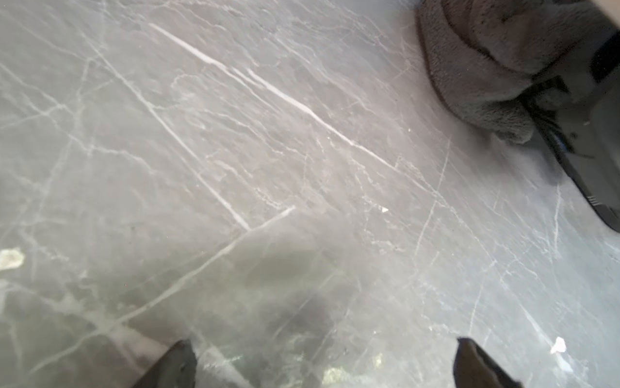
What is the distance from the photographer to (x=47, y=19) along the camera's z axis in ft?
0.390

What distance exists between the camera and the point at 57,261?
10.6 cm

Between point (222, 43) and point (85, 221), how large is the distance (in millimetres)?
84

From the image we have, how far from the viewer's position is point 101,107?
11.9 centimetres

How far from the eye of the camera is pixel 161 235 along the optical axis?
0.118 metres

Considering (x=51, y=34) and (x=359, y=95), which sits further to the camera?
(x=359, y=95)

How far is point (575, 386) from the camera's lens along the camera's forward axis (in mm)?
176

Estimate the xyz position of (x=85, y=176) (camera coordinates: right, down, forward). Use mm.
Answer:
(-74, -6, 113)

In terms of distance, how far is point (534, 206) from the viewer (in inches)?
7.81

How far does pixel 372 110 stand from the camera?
0.166 metres

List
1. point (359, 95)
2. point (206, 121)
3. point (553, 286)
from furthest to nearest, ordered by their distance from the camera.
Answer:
point (553, 286) > point (359, 95) > point (206, 121)

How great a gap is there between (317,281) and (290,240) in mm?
19

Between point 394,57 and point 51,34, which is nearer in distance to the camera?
point 51,34

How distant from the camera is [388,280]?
147 millimetres

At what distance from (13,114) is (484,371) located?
0.155 meters

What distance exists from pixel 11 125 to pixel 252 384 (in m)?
0.112

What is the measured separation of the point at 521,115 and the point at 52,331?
0.218 metres

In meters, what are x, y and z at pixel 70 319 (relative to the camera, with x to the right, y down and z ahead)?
(-0.071, 0.034, 0.104)

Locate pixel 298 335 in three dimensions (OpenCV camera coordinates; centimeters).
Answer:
(-0.4, 4.9, 12.7)

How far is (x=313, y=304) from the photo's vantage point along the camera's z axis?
0.433 ft

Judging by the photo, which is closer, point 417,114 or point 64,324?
point 64,324

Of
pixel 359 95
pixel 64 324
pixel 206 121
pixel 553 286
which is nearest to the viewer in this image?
pixel 64 324

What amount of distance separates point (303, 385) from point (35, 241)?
98 mm
